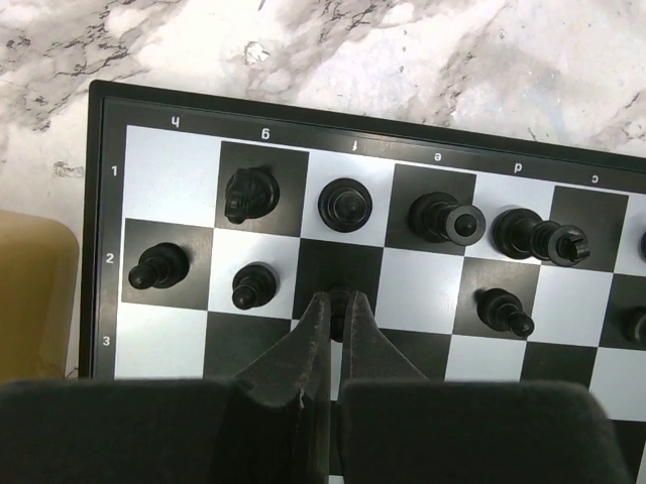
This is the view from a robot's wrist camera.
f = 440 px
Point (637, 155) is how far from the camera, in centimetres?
17.6 centimetres from the camera.
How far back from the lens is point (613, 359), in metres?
That's 0.171 metres.
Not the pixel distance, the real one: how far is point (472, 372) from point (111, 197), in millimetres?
~153 millimetres
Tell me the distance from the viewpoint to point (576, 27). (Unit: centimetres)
16.9 centimetres from the camera.
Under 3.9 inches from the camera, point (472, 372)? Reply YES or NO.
NO.
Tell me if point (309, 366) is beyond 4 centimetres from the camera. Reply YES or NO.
YES.
